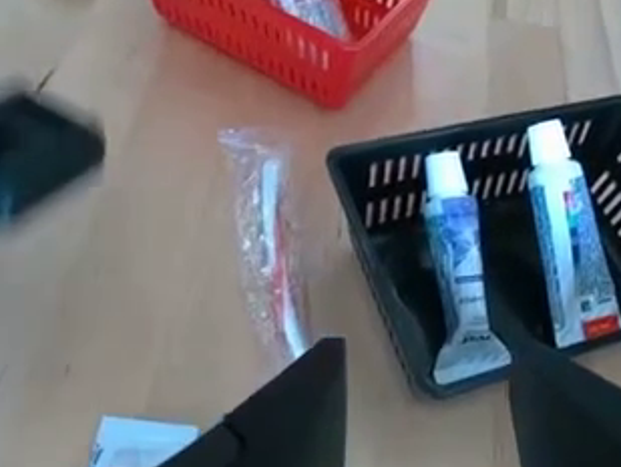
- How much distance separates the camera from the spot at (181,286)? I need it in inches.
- 11.5in
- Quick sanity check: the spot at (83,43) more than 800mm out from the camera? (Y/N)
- N
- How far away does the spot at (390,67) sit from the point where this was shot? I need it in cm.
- 38.1cm
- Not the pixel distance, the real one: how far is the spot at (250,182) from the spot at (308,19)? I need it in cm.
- 10.3cm
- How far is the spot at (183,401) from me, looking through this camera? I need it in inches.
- 10.3in
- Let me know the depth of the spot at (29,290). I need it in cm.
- 28.8cm
